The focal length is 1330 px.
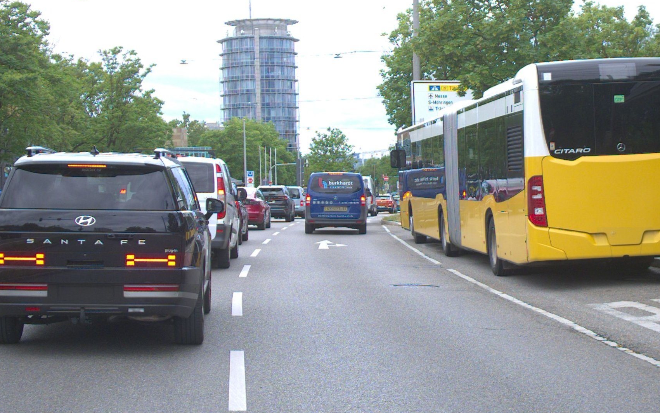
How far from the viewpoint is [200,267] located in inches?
427

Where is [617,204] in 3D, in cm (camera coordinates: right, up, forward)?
(382, 2, 1763)

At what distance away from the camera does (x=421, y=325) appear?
13.9 m

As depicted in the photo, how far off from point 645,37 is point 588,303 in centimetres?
3348

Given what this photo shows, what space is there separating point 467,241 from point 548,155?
8.15 metres

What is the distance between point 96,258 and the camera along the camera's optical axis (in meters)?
10.6

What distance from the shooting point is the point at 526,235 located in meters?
18.9

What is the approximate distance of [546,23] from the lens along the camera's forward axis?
118 ft

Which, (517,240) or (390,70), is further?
(390,70)

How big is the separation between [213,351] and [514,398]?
322cm

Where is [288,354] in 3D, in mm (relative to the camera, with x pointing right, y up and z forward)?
(-365, -1285, 11658)

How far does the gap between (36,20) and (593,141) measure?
200 ft

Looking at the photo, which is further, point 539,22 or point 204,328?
point 539,22

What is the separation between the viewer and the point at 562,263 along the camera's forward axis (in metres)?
18.2

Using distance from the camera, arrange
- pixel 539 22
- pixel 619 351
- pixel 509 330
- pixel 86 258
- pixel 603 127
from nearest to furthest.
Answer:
pixel 86 258, pixel 619 351, pixel 509 330, pixel 603 127, pixel 539 22

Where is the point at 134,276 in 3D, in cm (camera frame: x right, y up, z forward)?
(-156, -56, 1064)

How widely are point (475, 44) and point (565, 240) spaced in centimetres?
1803

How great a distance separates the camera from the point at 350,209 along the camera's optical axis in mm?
39377

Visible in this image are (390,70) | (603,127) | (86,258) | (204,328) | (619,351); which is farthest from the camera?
(390,70)

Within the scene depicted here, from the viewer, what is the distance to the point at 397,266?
2348 centimetres

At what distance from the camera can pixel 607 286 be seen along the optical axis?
18.2 m

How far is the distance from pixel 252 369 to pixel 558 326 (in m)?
4.43

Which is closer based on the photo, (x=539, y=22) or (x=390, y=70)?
(x=539, y=22)
